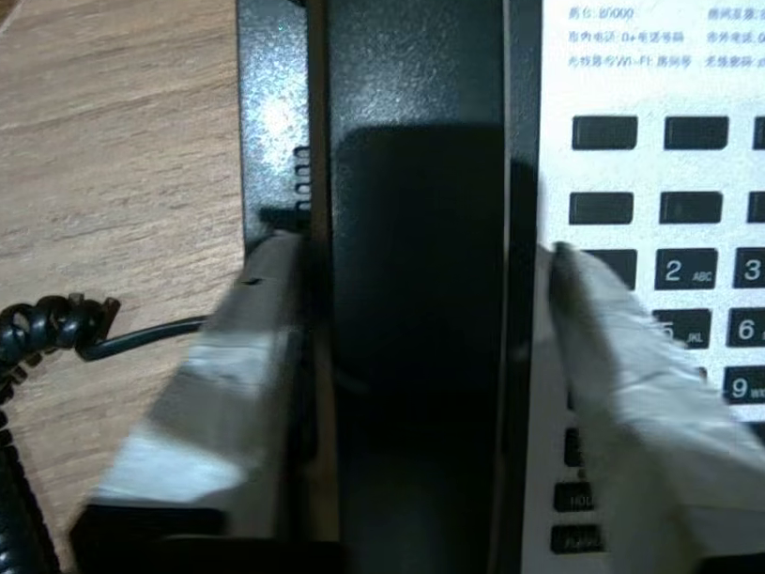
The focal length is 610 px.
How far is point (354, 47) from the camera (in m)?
0.113
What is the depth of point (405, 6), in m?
0.112
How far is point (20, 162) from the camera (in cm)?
19.2
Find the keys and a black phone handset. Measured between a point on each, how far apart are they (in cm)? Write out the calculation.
Keys: pixel (687, 270), depth ~ 15.0 cm
Black phone handset: pixel (417, 82), depth ~ 11.4 cm
Difference in the image plane ~ 7.8 cm
Depth difference = 15.0 - 11.4 = 3.6 cm
Distance = sqrt(difference in the image plane**2 + depth difference**2) = sqrt(7.8**2 + 3.6**2) = 8.6 cm
